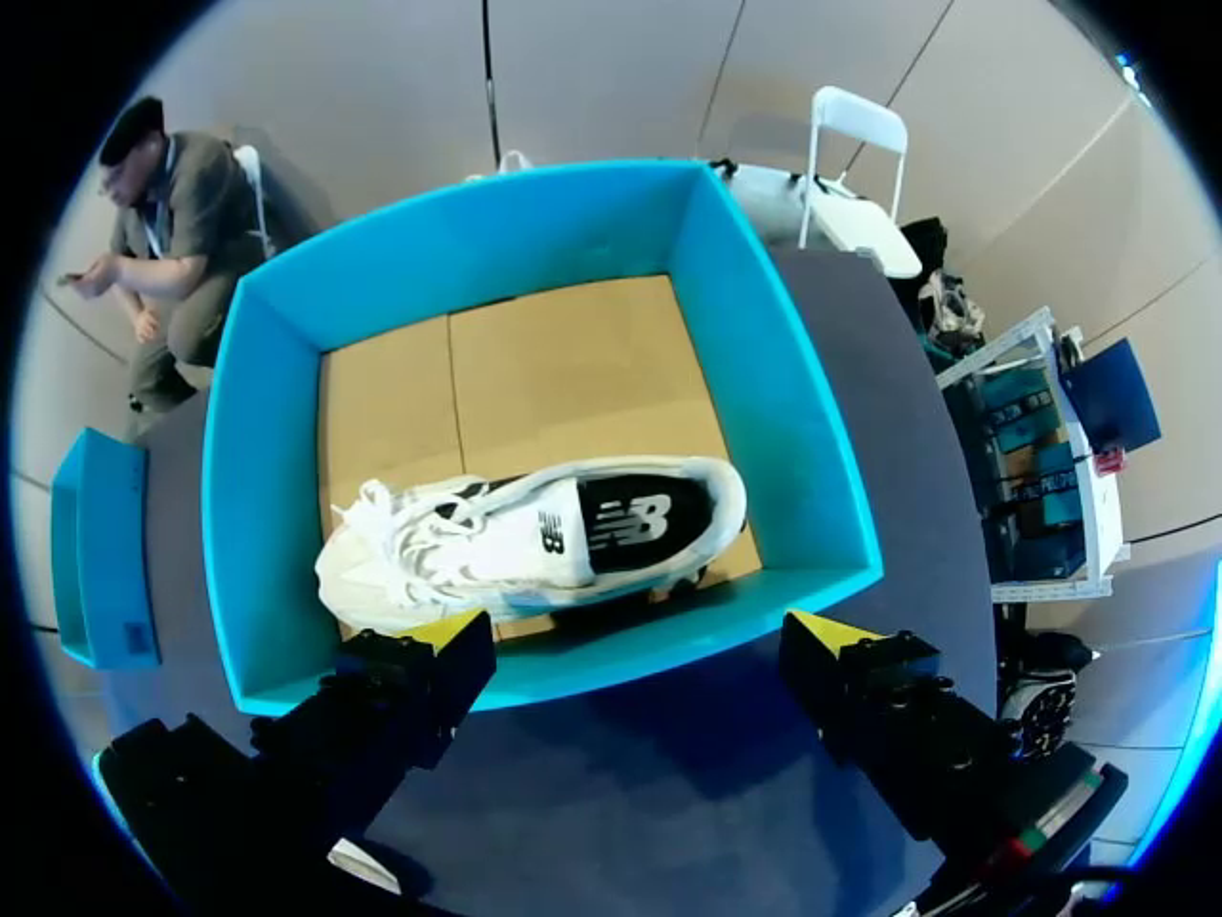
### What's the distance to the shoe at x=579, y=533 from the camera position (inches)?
Around 7 in

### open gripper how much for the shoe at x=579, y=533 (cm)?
Around 7 cm

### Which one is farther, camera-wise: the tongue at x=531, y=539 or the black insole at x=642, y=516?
The black insole

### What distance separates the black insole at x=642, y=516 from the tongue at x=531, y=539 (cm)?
Around 9 cm

